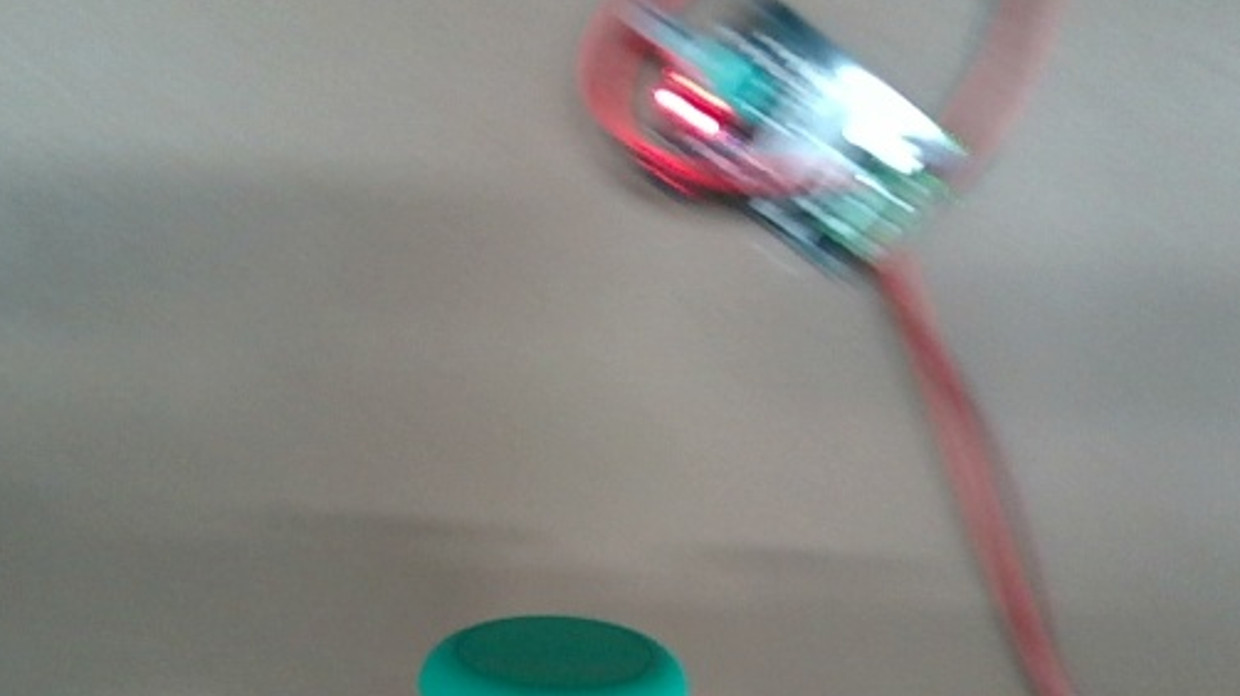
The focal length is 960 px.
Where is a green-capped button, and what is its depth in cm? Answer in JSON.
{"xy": [552, 687], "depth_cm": 12.5}
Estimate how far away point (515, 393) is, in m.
0.208
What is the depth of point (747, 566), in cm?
21.7
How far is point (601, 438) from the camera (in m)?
0.210
